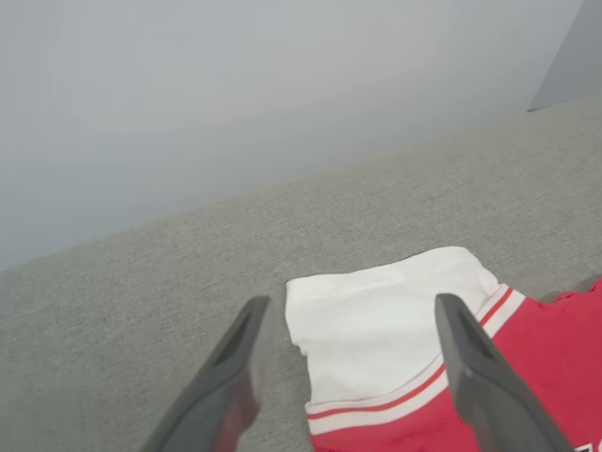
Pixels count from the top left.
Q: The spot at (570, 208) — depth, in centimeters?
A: The spot at (570, 208) appears at a camera distance of 30.4 centimeters.
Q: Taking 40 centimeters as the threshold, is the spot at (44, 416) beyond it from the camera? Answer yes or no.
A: No
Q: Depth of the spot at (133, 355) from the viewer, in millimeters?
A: The range from the camera to the spot at (133, 355) is 262 millimeters.
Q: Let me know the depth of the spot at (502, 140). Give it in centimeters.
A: The spot at (502, 140) sits 35.4 centimeters from the camera.
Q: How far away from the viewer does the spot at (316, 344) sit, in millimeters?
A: The z-distance from the camera to the spot at (316, 344) is 238 millimeters.
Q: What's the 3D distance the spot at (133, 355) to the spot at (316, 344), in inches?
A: Straight-line distance, the spot at (133, 355) to the spot at (316, 344): 4.5 inches.
